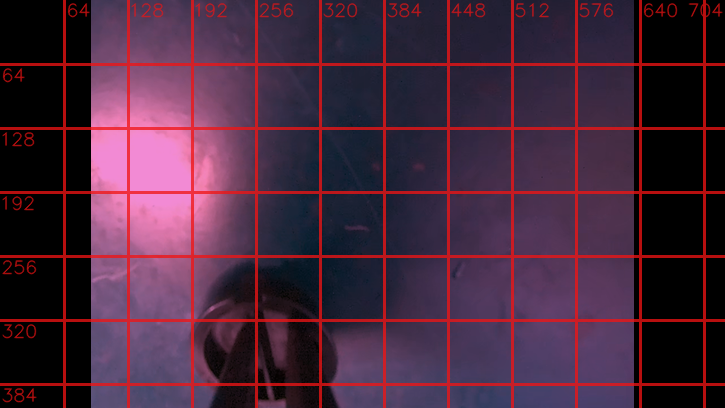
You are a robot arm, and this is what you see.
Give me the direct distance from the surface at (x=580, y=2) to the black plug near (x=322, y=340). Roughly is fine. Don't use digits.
Eight centimetres

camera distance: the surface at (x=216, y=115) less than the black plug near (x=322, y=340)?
Yes

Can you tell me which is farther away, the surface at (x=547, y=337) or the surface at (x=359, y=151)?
The surface at (x=547, y=337)

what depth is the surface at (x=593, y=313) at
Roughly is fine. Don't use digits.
Eleven centimetres

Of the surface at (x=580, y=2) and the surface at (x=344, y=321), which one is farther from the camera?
The surface at (x=344, y=321)

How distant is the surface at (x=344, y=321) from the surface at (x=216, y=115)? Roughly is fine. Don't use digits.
Six centimetres

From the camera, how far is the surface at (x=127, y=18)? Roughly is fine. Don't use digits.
Six centimetres

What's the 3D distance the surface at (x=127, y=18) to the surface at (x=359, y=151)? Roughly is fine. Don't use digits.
Five centimetres

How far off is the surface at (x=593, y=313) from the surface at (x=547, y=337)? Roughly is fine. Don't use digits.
One centimetre

